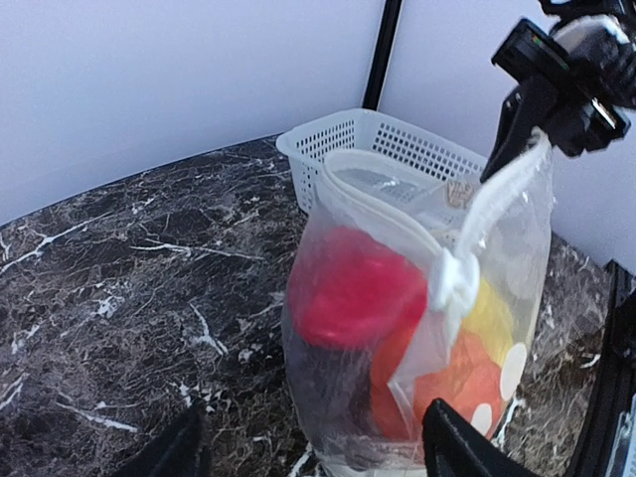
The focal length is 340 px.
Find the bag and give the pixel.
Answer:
(397, 328)

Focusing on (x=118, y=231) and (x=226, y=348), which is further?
(x=118, y=231)

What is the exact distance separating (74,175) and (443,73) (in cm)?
80.2

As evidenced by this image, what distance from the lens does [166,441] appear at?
0.069 meters

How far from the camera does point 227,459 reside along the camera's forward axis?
0.223ft

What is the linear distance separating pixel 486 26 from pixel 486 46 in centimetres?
4.7

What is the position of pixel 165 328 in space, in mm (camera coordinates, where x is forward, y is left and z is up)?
(310, 143, -88)

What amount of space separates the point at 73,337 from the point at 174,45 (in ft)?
1.475

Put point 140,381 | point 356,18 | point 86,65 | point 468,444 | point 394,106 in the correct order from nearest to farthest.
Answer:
point 468,444 < point 140,381 < point 86,65 < point 356,18 < point 394,106

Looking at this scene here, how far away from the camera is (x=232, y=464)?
0.071 metres

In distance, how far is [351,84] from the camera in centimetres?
79.5

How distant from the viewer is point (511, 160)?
0.182 m

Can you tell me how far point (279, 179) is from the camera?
55.0cm

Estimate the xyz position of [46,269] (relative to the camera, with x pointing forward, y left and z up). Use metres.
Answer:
(0.331, 0.323, -0.037)

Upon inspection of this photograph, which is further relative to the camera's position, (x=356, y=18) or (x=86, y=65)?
(x=356, y=18)

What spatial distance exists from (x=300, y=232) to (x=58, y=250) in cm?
32.7

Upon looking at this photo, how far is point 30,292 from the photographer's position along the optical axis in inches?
11.87

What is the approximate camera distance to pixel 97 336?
286 mm
